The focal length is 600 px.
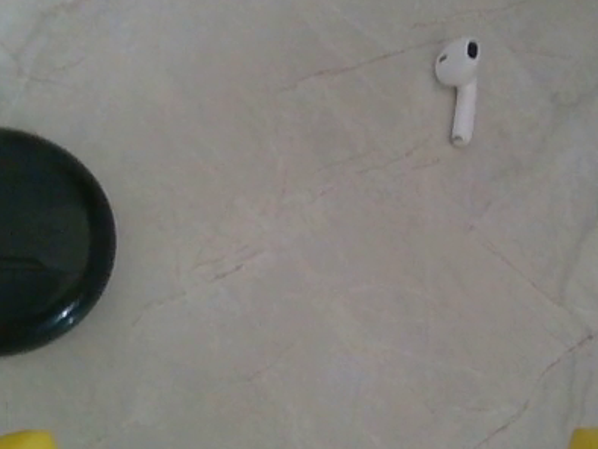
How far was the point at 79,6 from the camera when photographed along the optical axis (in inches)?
6.13

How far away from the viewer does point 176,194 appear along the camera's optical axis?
0.156 meters

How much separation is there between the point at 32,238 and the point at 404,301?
102 mm

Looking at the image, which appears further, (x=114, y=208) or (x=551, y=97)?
(x=551, y=97)

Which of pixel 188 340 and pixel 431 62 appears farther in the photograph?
pixel 431 62

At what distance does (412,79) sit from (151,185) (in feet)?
0.295

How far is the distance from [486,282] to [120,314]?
0.110m

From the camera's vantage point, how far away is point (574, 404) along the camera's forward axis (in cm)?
19.1

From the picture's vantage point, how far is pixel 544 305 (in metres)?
0.193

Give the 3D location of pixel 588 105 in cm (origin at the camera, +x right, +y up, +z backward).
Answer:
(10.6, 4.4, -21.7)

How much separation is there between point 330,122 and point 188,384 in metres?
0.084

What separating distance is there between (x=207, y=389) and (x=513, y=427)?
9.7 centimetres

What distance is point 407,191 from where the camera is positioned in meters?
0.182

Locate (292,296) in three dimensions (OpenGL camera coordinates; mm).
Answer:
(-2, -20, -162)

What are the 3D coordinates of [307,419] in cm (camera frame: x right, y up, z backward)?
(0.2, -5.2, -15.8)

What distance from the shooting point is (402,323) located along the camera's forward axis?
17.3 cm

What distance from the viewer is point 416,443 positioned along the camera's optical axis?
16.8cm

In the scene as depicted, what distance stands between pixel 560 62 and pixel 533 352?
10.6 cm

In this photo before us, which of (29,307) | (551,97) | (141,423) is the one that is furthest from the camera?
(551,97)

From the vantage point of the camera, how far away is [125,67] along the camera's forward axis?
15.7 centimetres

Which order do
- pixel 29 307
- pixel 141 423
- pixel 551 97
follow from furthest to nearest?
pixel 551 97
pixel 141 423
pixel 29 307

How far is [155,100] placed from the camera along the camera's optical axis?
15.8 centimetres

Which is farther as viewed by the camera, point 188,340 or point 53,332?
point 188,340
